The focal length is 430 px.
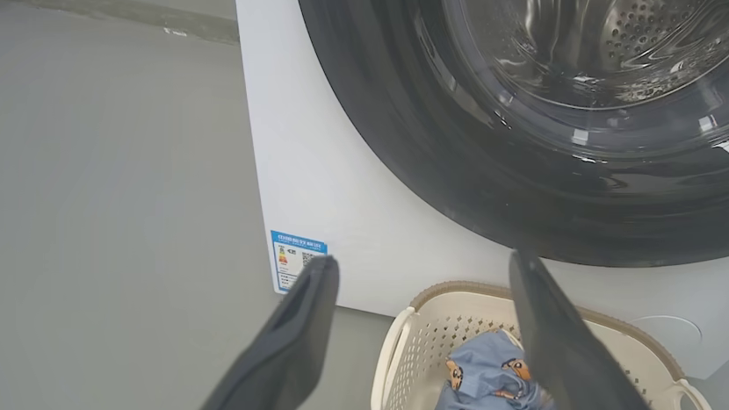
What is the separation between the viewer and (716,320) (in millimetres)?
433

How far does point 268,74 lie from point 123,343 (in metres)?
0.384

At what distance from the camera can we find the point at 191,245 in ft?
2.219

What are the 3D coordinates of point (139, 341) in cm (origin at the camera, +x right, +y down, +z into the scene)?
(-26.3, 16.1, 56.0)

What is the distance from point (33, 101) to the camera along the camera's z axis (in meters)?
0.934

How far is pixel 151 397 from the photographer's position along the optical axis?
0.511 m

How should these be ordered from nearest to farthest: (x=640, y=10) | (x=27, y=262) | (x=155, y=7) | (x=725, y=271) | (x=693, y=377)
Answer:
(x=640, y=10)
(x=725, y=271)
(x=693, y=377)
(x=27, y=262)
(x=155, y=7)

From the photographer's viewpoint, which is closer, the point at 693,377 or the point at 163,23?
the point at 693,377

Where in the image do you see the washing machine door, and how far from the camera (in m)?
(638, 181), 0.331 m

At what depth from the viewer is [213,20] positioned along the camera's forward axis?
1.073m

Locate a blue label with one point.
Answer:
(297, 259)

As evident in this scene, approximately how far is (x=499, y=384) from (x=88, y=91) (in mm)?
990

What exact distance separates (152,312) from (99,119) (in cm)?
49.3

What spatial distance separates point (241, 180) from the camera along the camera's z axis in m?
0.790

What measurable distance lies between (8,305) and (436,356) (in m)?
0.529

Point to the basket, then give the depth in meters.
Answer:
(410,329), 0.437 meters

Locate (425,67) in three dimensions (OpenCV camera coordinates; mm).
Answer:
(47, -107, 328)

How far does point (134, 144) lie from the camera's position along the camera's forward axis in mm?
852

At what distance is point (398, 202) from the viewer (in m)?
0.433
